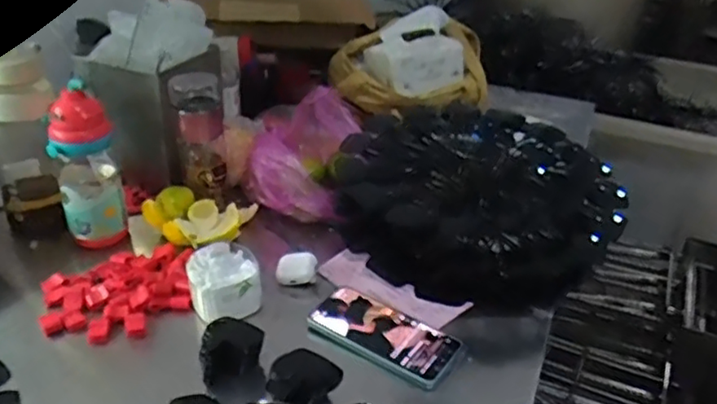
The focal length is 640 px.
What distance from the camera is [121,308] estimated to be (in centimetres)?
72.8

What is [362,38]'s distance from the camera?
3.836 feet

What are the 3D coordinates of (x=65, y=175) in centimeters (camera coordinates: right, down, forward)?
(-38.1, -3.4, 83.5)

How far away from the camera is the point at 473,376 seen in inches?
31.20

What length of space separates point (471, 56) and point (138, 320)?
73.0 cm

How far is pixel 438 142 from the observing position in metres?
0.908

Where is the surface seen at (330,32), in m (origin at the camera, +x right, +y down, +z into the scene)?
(-0.054, -0.326, 1.241)

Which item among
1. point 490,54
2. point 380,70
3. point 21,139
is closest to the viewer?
point 21,139

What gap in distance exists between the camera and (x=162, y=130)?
2.987 feet

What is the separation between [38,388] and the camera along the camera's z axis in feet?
2.104

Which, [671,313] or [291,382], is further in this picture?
[671,313]

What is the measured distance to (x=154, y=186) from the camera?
3.178ft

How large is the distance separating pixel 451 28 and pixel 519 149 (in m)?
0.311

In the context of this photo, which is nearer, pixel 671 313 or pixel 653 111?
pixel 671 313

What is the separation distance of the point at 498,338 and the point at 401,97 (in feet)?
1.508

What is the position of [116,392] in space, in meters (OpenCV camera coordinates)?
(-0.244, 0.192, 0.649)

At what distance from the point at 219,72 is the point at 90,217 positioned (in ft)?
0.989

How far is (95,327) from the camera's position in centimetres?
70.3

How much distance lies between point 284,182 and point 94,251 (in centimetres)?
27.5

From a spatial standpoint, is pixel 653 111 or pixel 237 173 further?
pixel 653 111

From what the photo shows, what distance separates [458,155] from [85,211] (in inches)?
19.29

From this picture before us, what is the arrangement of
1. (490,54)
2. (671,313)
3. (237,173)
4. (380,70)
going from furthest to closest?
1. (490,54)
2. (671,313)
3. (380,70)
4. (237,173)

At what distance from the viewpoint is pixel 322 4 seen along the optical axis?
1.116 meters
